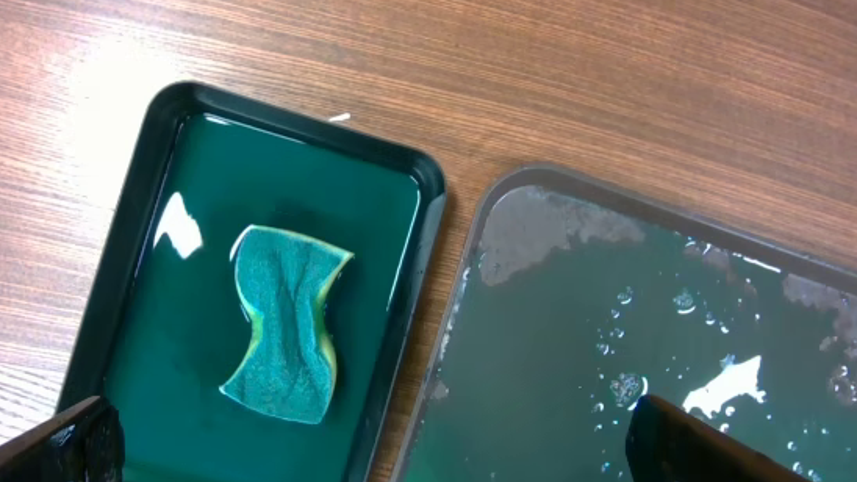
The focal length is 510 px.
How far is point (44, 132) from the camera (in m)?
0.33
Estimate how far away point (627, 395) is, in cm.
36.2
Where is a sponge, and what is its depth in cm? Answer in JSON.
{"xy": [283, 381], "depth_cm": 31.0}
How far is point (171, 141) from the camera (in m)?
0.33
